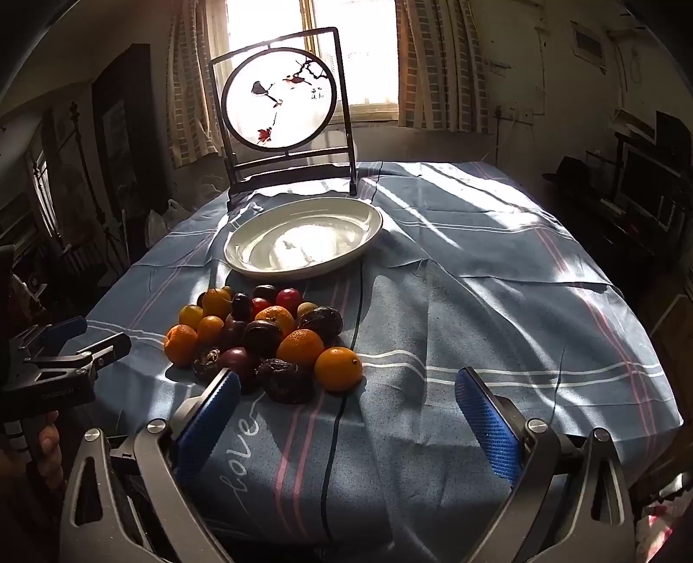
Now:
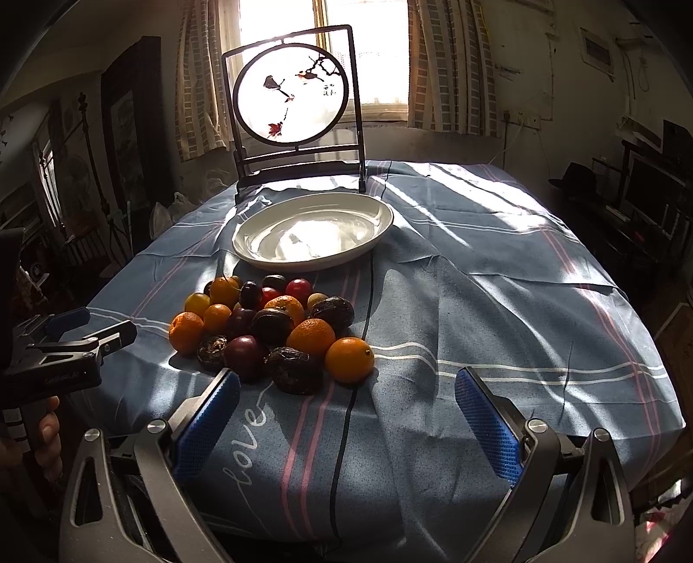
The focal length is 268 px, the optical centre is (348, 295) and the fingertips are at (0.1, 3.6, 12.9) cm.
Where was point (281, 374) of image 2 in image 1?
[272, 385]
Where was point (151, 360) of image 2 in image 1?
[148, 372]
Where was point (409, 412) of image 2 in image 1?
[397, 420]
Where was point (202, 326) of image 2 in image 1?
[196, 338]
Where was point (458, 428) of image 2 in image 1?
[446, 435]
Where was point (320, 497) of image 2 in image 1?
[311, 503]
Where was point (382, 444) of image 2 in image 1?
[369, 452]
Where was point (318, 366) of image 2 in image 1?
[307, 376]
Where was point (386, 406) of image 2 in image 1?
[373, 415]
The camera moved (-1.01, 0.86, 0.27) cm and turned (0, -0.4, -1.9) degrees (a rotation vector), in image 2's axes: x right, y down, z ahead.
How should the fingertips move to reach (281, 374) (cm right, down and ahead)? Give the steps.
In image 1: (272, 385)
Lens distortion: too large to triangulate
Depth by eye ≈ 19.5 cm
Right of the camera ≈ -5.1 cm
Down from the camera ≈ 6.1 cm
From the fingertips = (right, down, depth) − fingertips = (-5.1, 6.1, 19.5) − (0.1, 3.6, 12.9) = (-5.2, 2.5, 6.6) cm
Between the fingers? no
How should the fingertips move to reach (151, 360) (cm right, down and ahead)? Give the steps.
In image 1: (148, 372)
Lens distortion: too large to triangulate
Depth by eye ≈ 23.0 cm
Right of the camera ≈ -21.7 cm
Down from the camera ≈ 7.2 cm
From the fingertips = (right, down, depth) − fingertips = (-21.7, 7.2, 23.0) − (0.1, 3.6, 12.9) = (-21.8, 3.6, 10.1) cm
Between the fingers? no
